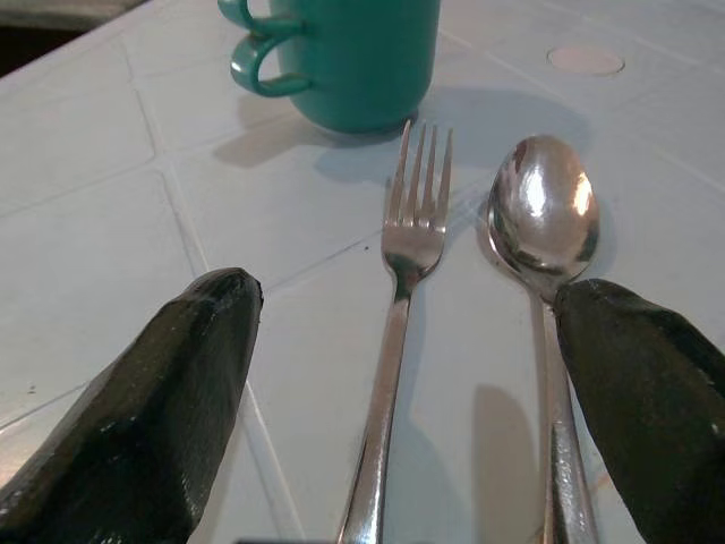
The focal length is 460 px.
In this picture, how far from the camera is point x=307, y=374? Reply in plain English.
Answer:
In camera coordinates, point x=307, y=374 has a depth of 0.141 metres.
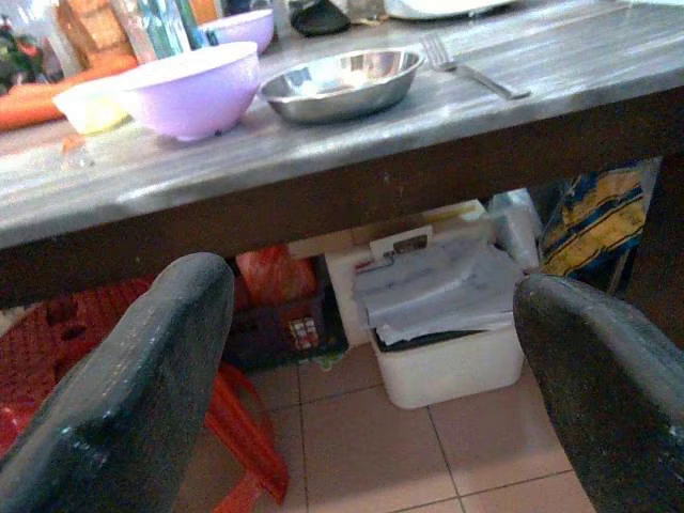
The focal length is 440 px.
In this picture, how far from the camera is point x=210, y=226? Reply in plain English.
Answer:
In camera coordinates, point x=210, y=226 has a depth of 0.364 metres.
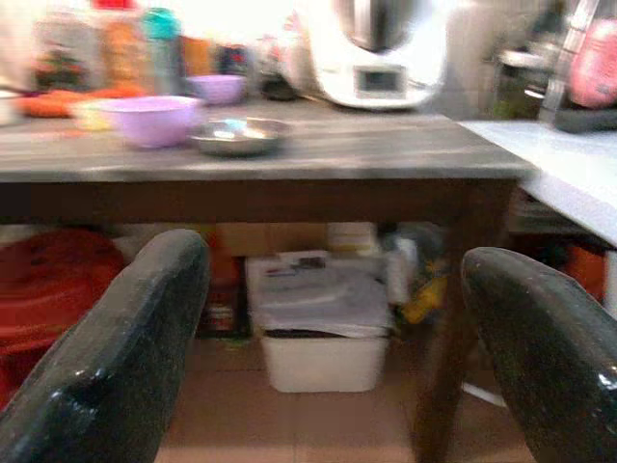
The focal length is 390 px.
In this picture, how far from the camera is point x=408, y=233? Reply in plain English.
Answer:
In camera coordinates, point x=408, y=233 has a depth of 1.183 metres.
